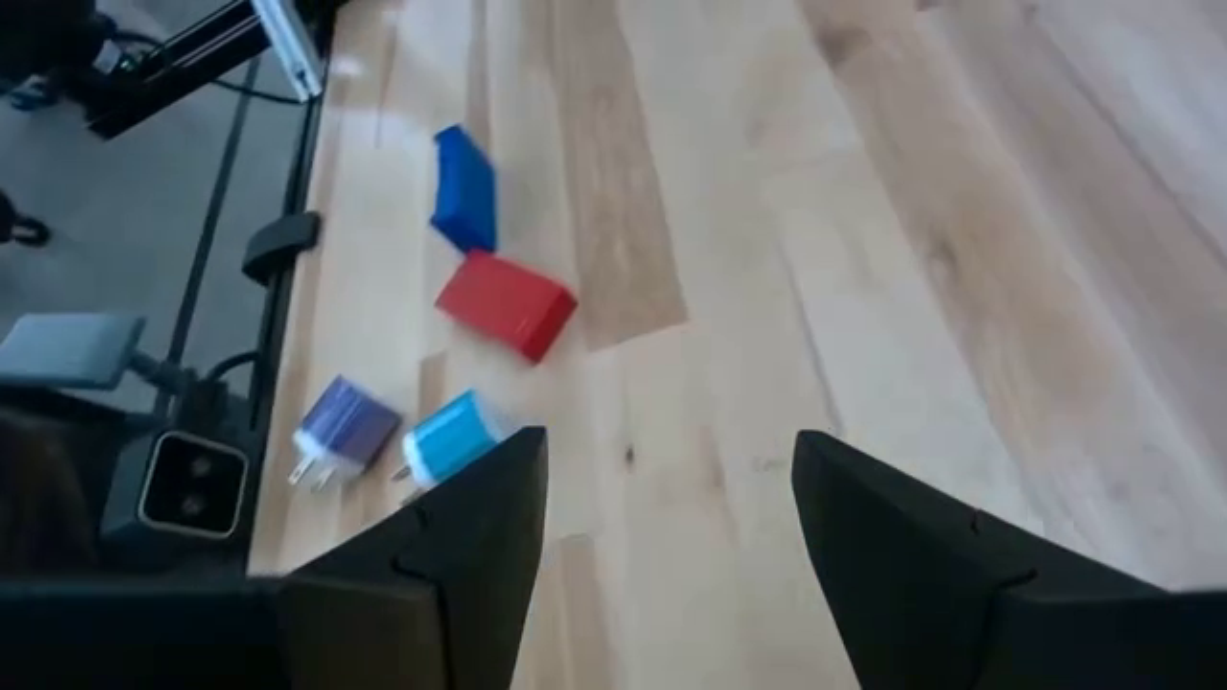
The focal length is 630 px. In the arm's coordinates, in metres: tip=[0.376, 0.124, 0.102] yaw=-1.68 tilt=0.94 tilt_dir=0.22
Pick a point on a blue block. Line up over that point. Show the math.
Blue block: pixel (466, 204)
Where the gripper would land: (790, 564)
Error right in the picture ≈ -0.125 m
Error up in the picture ≈ 0.171 m
Picture right, in the arm's axes = (cos(yaw), sin(yaw)) = (cos(-1.68), sin(-1.68)) = (-0.109, -0.994)
Picture up, in the arm's axes = (-sin(yaw), cos(yaw)) = (0.994, -0.109)
Move = error right × picture right + error up × picture up = -0.125 × (-0.109, -0.994) + 0.171 × (0.994, -0.109) = (0.184, 0.106) m
Goal = tip + move = (0.376, 0.124) + (0.184, 0.106) = (0.560, 0.230) m
Distance to move = √(0.184² + 0.106²) = 0.212 m
Already lined up (within 0.02 m)? 0.212 ≥ 0.02, so no
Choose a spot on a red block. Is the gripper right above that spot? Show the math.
Red block: pixel (505, 299)
Where the gripper would land: (790, 564)
Error right in the picture ≈ -0.106 m
Error up in the picture ≈ 0.117 m
Picture right, in the arm's axes = (cos(yaw), sin(yaw)) = (cos(-1.68), sin(-1.68)) = (-0.109, -0.994)
Picture up, in the arm's axes = (-sin(yaw), cos(yaw)) = (0.994, -0.109)
Move = error right × picture right + error up × picture up = -0.106 × (-0.109, -0.994) + 0.117 × (0.994, -0.109) = (0.128, 0.093) m
Goal = tip + move = (0.376, 0.124) + (0.128, 0.093) = (0.504, 0.217) m
Distance to move = √(0.128² + 0.093²) = 0.158 m
Lined up (within 0.02 m)? 0.158 ≥ 0.02, so no
